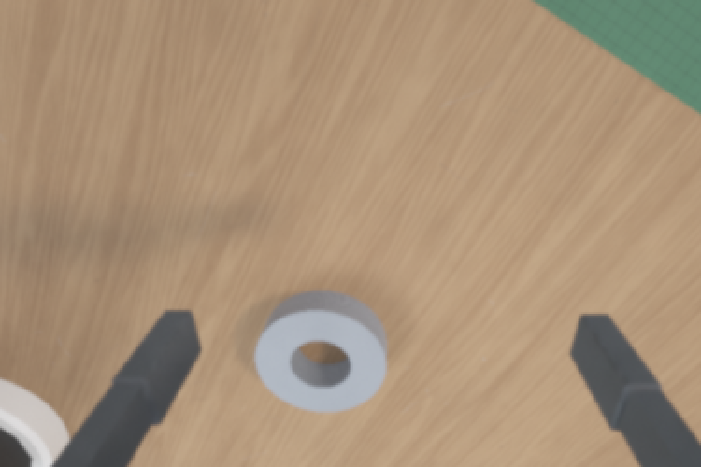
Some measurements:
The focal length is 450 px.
- How far is the roll of tape @ column 313, row 376 from the end of the gripper fingers? Reply in plain English.
- Looks like 152 millimeters.
- Does the ray from the fingers go within 50 millimeters of the spot at pixel column 236, row 141?
- nope
- By how much should the gripper move forward to bring its tips level with the spot at pixel column 236, row 141? Reply in plain English.
- 113 millimeters from the fingertips.
